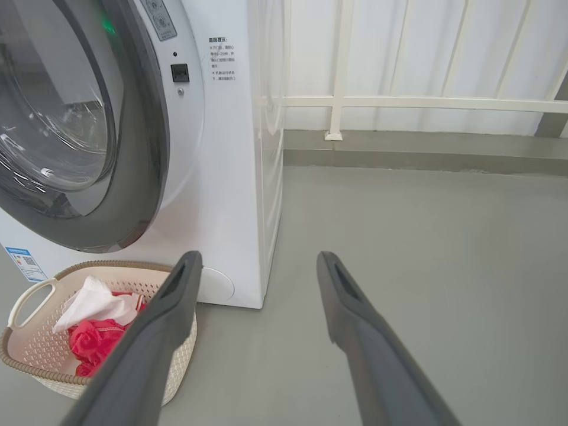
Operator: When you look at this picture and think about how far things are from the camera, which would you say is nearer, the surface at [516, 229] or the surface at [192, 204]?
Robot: surface at [192, 204]
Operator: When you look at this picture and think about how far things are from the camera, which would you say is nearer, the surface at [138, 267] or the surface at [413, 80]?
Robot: surface at [138, 267]
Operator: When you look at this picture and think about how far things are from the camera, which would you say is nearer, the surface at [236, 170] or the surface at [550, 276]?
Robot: surface at [236, 170]
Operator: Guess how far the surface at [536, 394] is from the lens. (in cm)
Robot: 50.2
